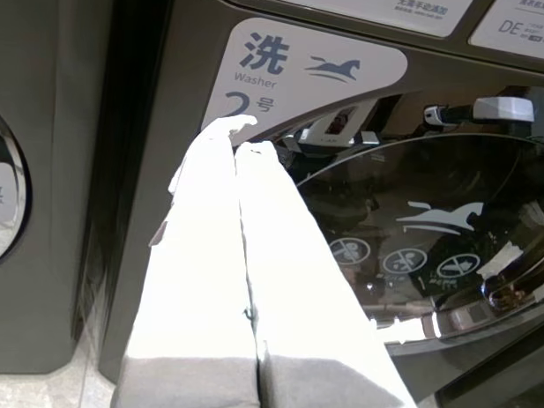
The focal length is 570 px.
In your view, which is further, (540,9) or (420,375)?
(420,375)

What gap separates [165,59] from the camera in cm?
51.3

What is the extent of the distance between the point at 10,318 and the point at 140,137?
0.46 meters

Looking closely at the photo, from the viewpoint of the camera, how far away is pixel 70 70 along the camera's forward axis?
0.50m

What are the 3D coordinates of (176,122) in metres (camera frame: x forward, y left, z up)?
(0.559, 0.097, 0.081)

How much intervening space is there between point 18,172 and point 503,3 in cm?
48.5

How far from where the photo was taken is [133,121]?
0.63m

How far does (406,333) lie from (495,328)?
0.13 metres

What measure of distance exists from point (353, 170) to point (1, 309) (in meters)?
0.59

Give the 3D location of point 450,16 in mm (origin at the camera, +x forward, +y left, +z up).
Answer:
(461, -132, 143)

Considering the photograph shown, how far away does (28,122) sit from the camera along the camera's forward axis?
0.54m

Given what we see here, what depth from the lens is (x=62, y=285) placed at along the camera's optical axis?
0.83 meters

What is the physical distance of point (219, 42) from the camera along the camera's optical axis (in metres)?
0.48

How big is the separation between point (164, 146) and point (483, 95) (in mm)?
304

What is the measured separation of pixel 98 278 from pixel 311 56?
2.101ft

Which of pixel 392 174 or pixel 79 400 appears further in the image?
pixel 79 400

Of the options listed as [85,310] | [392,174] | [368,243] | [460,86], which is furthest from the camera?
[85,310]

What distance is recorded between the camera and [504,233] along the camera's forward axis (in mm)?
753

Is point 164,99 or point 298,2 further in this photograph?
point 164,99

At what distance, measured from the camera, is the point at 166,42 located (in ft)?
1.65

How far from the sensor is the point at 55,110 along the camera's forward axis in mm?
538

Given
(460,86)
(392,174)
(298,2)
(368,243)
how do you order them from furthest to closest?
(368,243)
(392,174)
(460,86)
(298,2)

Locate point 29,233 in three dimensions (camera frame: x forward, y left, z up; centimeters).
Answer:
(70.4, 31.4, -3.9)
